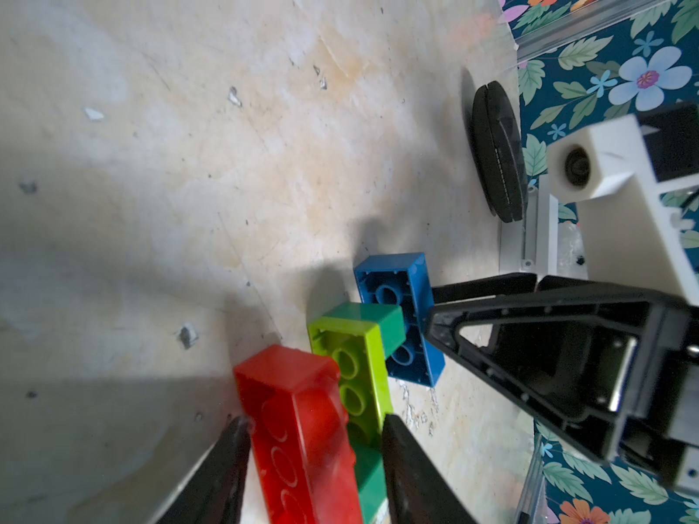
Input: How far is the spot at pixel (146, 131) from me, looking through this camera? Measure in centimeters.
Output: Approx. 8.1 cm
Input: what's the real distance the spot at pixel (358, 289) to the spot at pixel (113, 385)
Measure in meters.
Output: Approx. 0.110 m
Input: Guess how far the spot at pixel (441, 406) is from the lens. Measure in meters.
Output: Approx. 0.241 m
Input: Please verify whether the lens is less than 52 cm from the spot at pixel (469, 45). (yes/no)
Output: Yes
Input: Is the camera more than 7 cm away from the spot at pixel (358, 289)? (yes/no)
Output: Yes
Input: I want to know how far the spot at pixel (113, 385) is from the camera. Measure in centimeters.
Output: Approx. 7.2 cm
